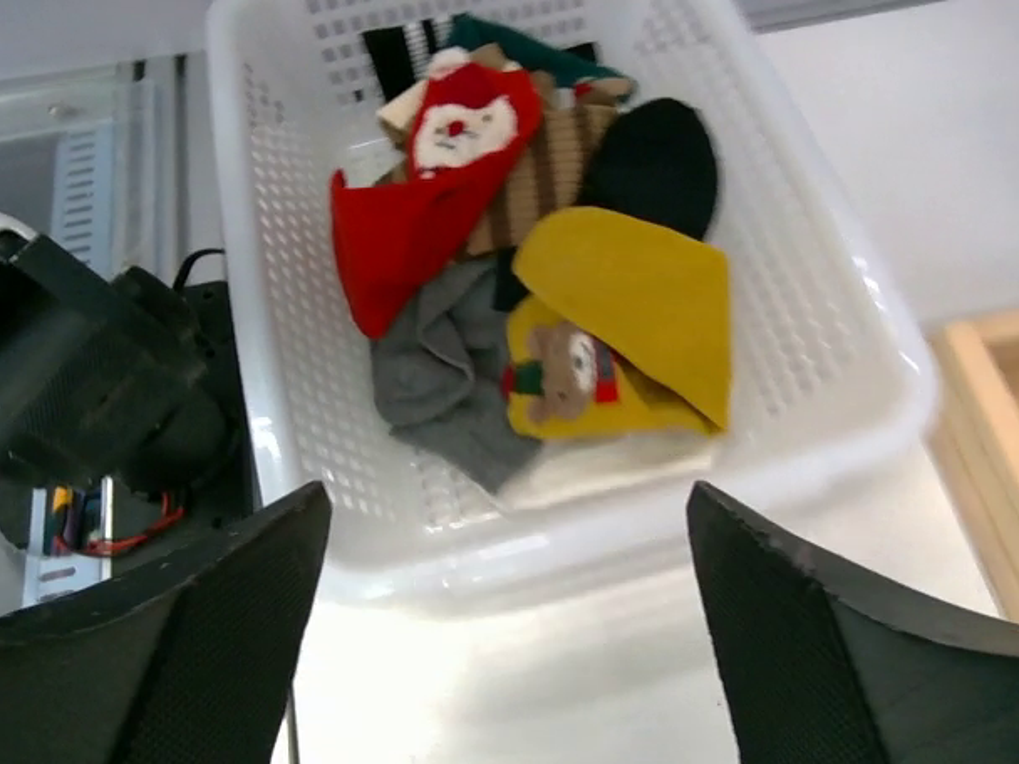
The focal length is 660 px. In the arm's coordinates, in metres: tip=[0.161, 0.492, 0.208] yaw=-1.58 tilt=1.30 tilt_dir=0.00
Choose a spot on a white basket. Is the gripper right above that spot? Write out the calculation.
White basket: pixel (833, 369)
Spot straight below the gripper: (512, 571)
Error right in the picture ≈ 0.143 m
Error up in the picture ≈ 0.094 m
Picture right, in the arm's axes = (cos(yaw), sin(yaw)) = (cos(-1.58), sin(-1.58)) = (-0.009, -1.000)
Picture up, in the arm's axes = (-sin(yaw), cos(yaw)) = (1.000, -0.009)
Move = error right * picture right + error up * picture up = 0.143 * (-0.009, -1.000) + 0.094 * (1.000, -0.009) = (0.093, -0.144) m
Target = tip + move = (0.161, 0.492) + (0.093, -0.144) = (0.254, 0.348) m
Length of the move = sqrt(0.093^2 + (-0.144)^2) = 0.171 m
Lined up (within 0.02 m)? 0.171 >= 0.02, so no
